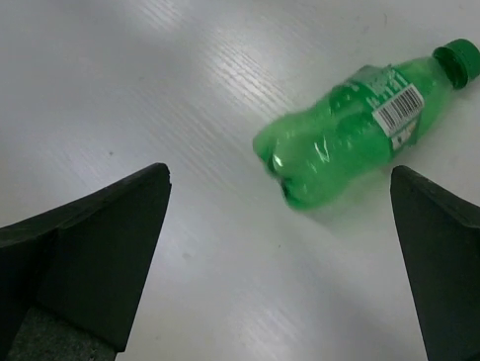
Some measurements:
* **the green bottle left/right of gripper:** right
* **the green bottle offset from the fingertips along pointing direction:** 7 cm
